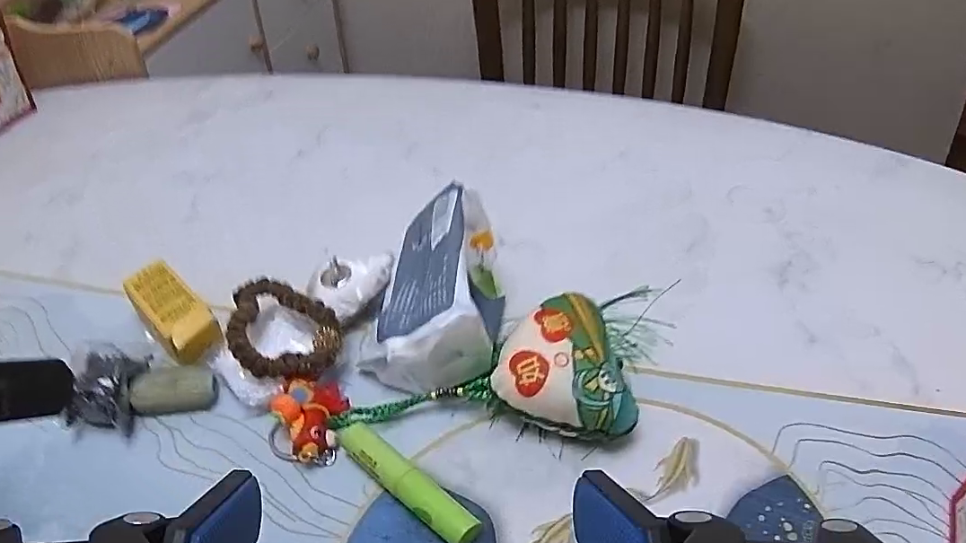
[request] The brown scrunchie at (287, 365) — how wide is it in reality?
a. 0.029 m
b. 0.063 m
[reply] b.
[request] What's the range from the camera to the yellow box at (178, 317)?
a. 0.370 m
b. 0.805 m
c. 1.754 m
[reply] a.
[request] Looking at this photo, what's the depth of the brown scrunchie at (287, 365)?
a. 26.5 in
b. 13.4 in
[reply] b.
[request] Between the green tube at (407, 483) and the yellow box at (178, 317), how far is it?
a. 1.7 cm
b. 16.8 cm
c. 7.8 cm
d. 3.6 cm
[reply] b.
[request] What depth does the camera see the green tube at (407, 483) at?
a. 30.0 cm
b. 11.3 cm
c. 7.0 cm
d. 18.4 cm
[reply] a.
